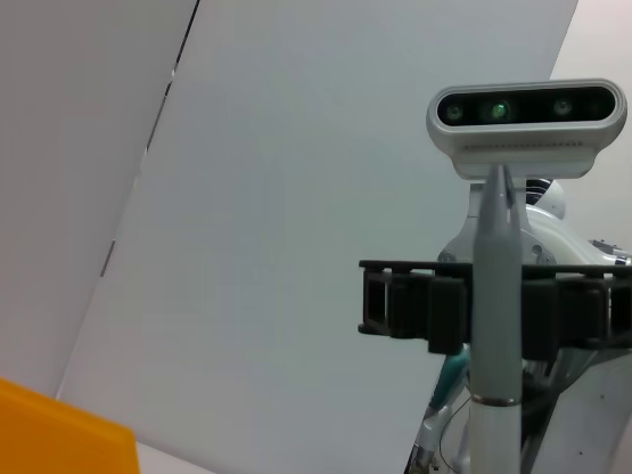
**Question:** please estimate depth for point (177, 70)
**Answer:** 31.4in.

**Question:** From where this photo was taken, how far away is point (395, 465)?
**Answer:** 30.1in.

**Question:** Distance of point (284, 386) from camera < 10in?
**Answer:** No.

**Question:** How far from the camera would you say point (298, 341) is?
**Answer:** 30.7in.

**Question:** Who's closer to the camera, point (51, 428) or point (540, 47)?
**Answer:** Point (51, 428).

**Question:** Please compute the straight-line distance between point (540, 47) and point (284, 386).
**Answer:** 18.3in.

